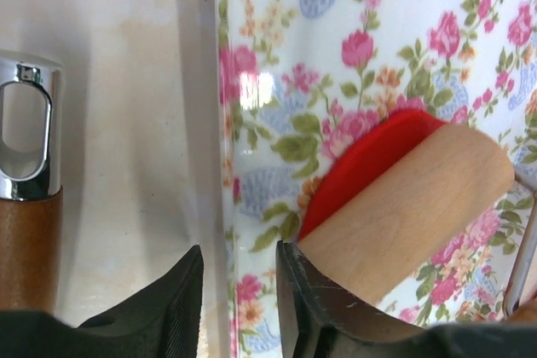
Operator: Were the roller near (x=406, y=210) moved across to the gripper's other side, would it appear right of the gripper in the image?
1: yes
2: no
Robot: 2
Operator: Would the roller near (x=406, y=210) survive a crop that discards everything to the right of the gripper?
1: no
2: yes
Robot: 1
